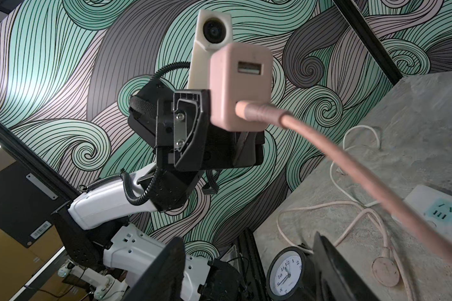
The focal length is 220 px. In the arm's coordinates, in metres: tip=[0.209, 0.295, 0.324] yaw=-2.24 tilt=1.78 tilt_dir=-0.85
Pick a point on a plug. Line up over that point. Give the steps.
Plug: pixel (241, 90)
Spot straight below the gripper: below the image
Offset right in the image ≈ 0.040 m
Offset up in the image ≈ 0.024 m
Image right, in the arm's axes = (cos(yaw), sin(yaw)) = (cos(-2.24), sin(-2.24)) = (-0.620, -0.784)
Image up, in the arm's axes = (-sin(yaw), cos(yaw)) = (0.784, -0.620)
Move = offset right × image right + offset up × image up = 0.040 × (-0.620, -0.784) + 0.024 × (0.784, -0.620) = (-0.006, -0.046) m
New position = tip + move = (0.209, 0.295) + (-0.006, -0.046) = (0.203, 0.249) m
Distance to move = √((-0.006)² + (-0.046)²) = 0.046 m
Lined up before the move (within 0.02 m)? 0.046 ≥ 0.02, so no
